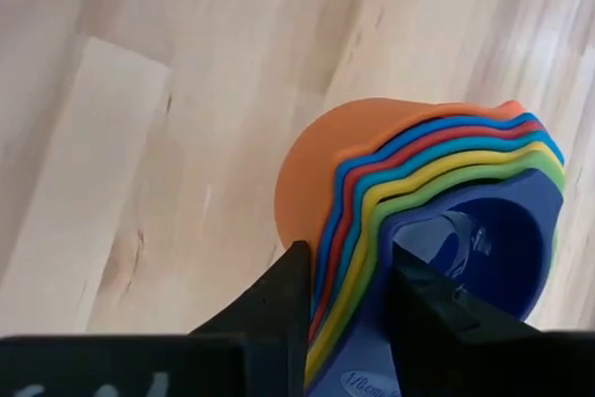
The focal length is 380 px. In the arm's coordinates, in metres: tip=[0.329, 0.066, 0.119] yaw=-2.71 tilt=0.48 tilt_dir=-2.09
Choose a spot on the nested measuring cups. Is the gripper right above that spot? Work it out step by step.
Nested measuring cups: at (430, 200)
Where the gripper would land: (242, 203)
Gap right in the picture ≈ 0.009 m
Gap up in the picture ≈ 0.018 m
Picture right, in the arm's axes = (cos(yaw), sin(yaw)) = (cos(-2.71), sin(-2.71)) = (-0.908, -0.418)
Picture up, in the arm's axes = (-sin(yaw), cos(yaw)) = (0.418, -0.908)
Move = gap right × picture right + gap up × picture up = 0.009 × (-0.908, -0.418) + 0.018 × (0.418, -0.908) = (-0.001, -0.020) m
Target = tip + move = (0.329, 0.066) + (-0.001, -0.020) = (0.328, 0.046) m
Distance to move = √((-0.001)² + (-0.020)²) = 0.02002 m
Lined up (within 0.02 m)? 0.02002 ≥ 0.02, so no
